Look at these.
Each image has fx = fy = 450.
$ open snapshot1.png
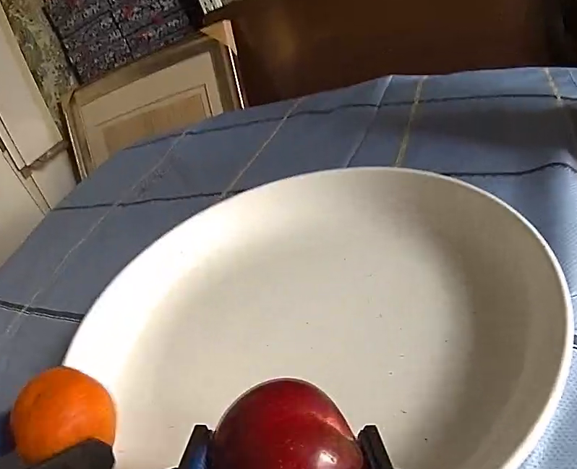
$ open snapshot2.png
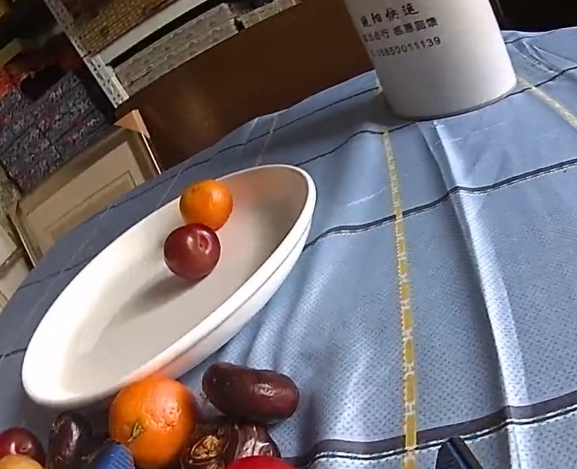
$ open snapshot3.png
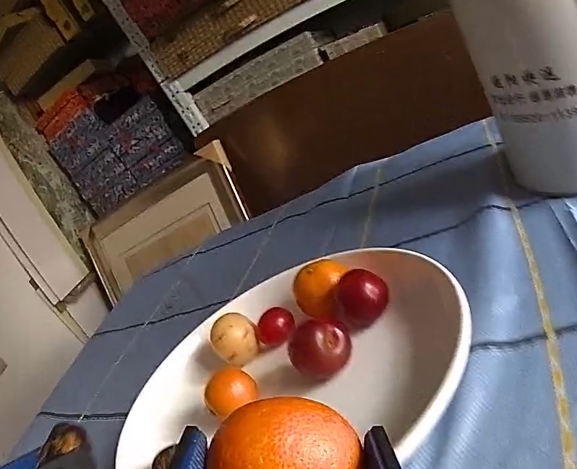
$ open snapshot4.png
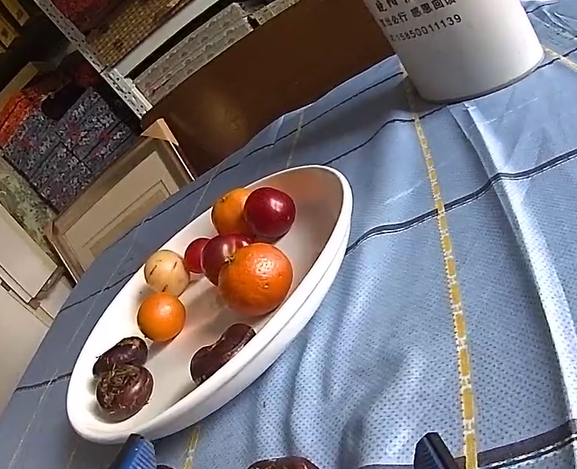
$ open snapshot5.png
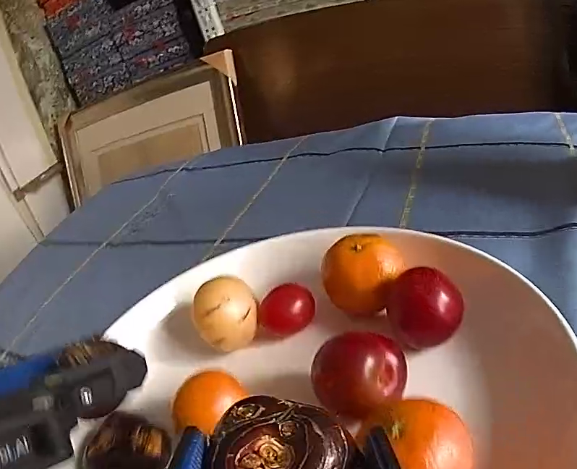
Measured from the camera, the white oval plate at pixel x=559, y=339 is 0.16 m away.
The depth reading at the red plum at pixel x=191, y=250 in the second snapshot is 0.31 m.
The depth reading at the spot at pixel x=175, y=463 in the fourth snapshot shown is 0.22 m.
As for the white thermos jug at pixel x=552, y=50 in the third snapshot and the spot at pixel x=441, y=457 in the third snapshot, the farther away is the white thermos jug at pixel x=552, y=50 in the third snapshot.
